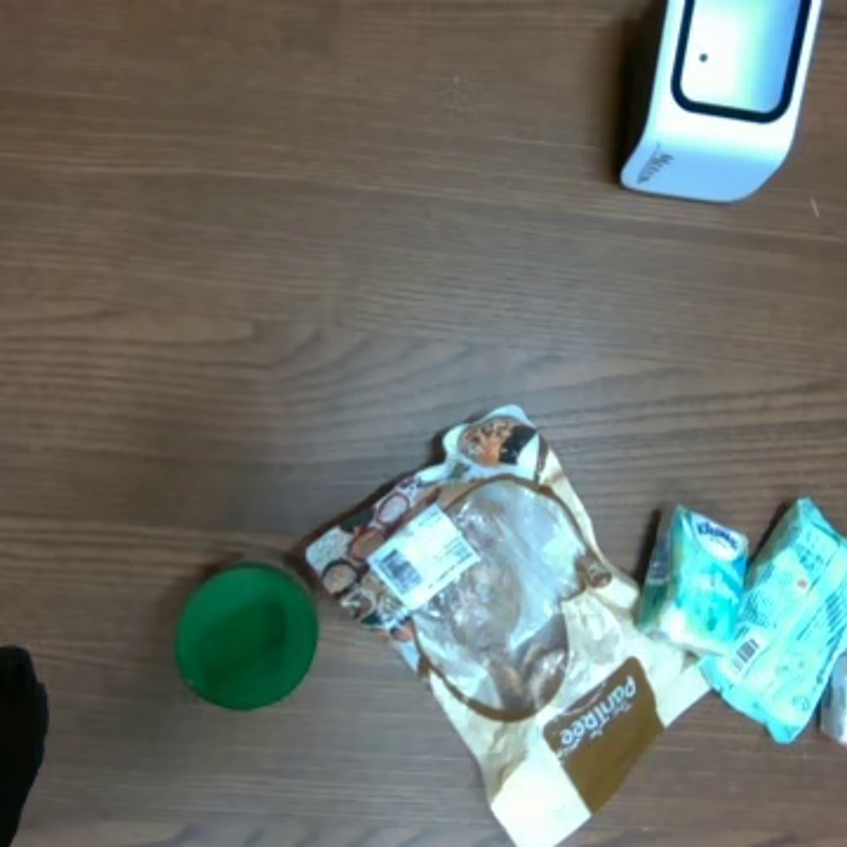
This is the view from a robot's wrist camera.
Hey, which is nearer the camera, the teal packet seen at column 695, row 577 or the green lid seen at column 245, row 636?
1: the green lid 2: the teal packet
1

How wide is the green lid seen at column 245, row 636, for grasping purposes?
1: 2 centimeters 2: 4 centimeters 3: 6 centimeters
3

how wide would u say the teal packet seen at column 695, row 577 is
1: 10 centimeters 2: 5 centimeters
2

